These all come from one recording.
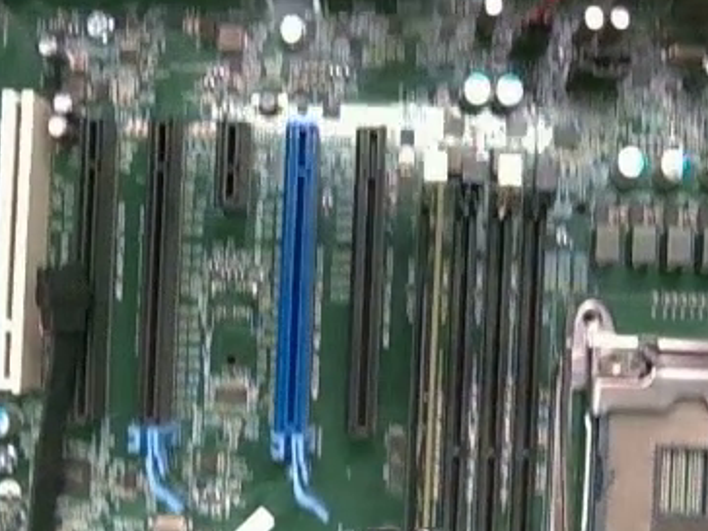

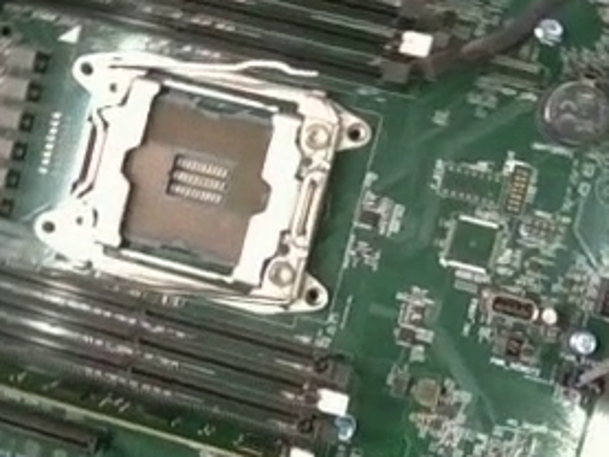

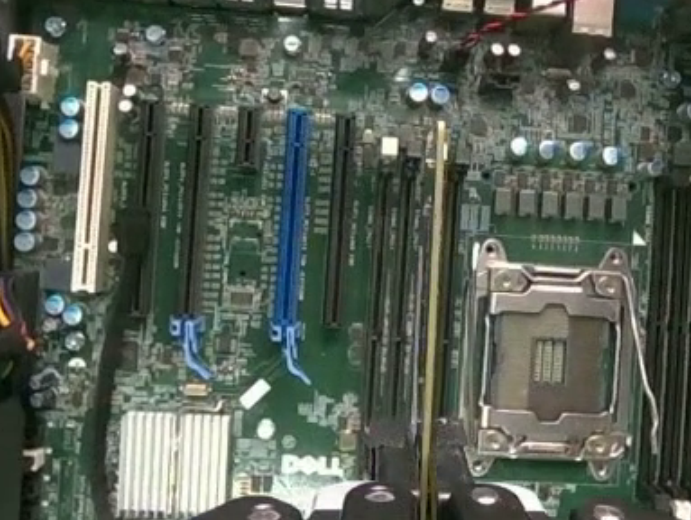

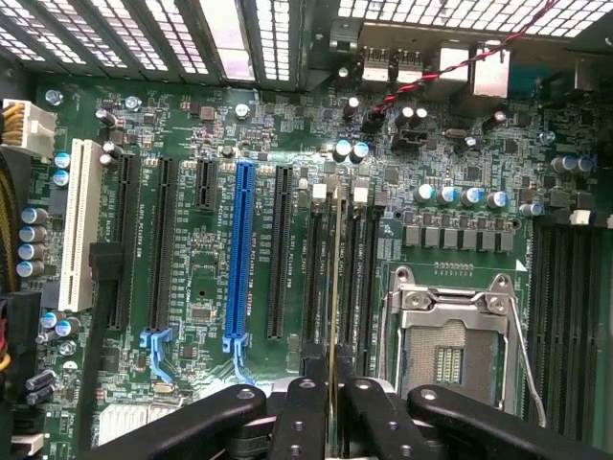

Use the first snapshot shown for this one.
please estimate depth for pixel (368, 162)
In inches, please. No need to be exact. approx. 9 in
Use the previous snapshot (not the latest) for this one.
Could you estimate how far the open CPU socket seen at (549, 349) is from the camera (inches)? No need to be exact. approx. 12 in
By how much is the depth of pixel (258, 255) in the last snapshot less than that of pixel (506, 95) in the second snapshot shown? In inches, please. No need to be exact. 3 in
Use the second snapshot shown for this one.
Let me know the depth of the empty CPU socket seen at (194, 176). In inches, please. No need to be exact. approx. 11 in
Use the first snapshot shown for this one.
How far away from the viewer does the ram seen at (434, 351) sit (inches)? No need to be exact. approx. 9 in
